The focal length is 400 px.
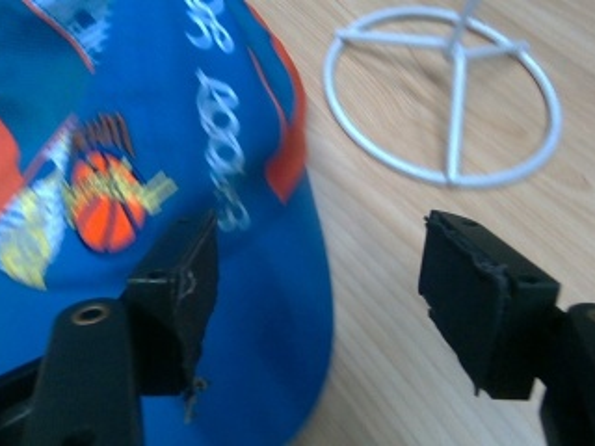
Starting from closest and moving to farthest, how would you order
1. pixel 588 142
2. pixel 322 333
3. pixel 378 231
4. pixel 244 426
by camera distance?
1. pixel 244 426
2. pixel 322 333
3. pixel 378 231
4. pixel 588 142

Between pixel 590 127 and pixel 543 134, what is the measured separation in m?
0.031

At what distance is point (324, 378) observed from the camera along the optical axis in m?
0.164

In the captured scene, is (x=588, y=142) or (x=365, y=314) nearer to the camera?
(x=365, y=314)

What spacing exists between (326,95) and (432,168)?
7.2 centimetres

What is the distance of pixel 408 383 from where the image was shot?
0.168 m

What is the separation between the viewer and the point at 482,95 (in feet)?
0.803

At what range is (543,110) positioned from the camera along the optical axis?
0.244 meters

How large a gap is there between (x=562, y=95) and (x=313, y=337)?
21.6cm

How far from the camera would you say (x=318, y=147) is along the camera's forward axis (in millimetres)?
216

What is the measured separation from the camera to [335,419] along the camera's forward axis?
15.9 centimetres

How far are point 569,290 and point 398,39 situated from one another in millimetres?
170

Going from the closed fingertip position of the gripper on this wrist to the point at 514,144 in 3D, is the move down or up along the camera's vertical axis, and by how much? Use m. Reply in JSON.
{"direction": "up", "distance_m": 0.053}

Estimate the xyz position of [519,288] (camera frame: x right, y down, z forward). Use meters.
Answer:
(0.038, 0.011, 0.070)

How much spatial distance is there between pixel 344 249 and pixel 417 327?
4.7 cm

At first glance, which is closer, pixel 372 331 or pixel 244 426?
pixel 244 426

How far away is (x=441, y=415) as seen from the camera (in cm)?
16.4

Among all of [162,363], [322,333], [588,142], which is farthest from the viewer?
[588,142]

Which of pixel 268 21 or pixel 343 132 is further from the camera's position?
pixel 268 21

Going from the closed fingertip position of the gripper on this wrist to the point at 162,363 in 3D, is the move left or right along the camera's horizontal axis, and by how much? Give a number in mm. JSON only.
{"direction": "left", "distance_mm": 29}

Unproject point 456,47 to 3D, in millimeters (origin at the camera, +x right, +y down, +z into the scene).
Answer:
(99, -109, 255)

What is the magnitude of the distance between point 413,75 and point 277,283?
160 millimetres

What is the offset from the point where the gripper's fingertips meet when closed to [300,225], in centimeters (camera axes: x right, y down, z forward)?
(-0.3, -0.7, 7.0)

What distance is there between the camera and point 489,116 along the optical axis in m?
0.238

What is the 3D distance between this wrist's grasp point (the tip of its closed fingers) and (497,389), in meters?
0.054

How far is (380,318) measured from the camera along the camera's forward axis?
0.586 feet

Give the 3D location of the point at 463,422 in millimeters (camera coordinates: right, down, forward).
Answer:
(66, 80, 164)
